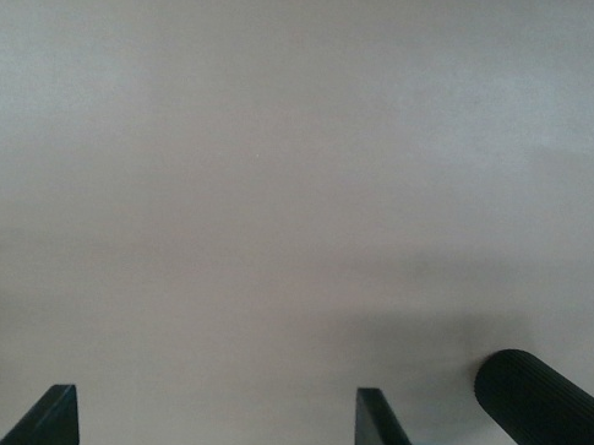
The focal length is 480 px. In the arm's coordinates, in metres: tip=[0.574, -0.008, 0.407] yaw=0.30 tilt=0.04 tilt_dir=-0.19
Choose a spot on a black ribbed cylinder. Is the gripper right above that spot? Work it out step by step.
Black ribbed cylinder: at (581, 443)
Spot straight below the gripper: (227, 229)
Offset right in the picture ~ 0.331 m
Offset up in the picture ~ -0.185 m
Picture right, in the arm's axes = (cos(yaw), sin(yaw)) = (cos(0.30), sin(0.30)) = (0.955, 0.296)
Picture up, in the arm's axes = (-sin(yaw), cos(yaw)) = (-0.296, 0.955)
Move = offset right * picture right + offset up * picture up = 0.331 * (0.955, 0.296) + (-0.185) * (-0.296, 0.955) = (0.371, -0.079) m
New position = tip + move = (0.574, -0.008) + (0.371, -0.079) = (0.945, -0.087) m
Distance to move = sqrt(0.371**2 + (-0.079)**2) = 0.379 m
Lined up (within 0.02 m)? 0.379 >= 0.02, so no
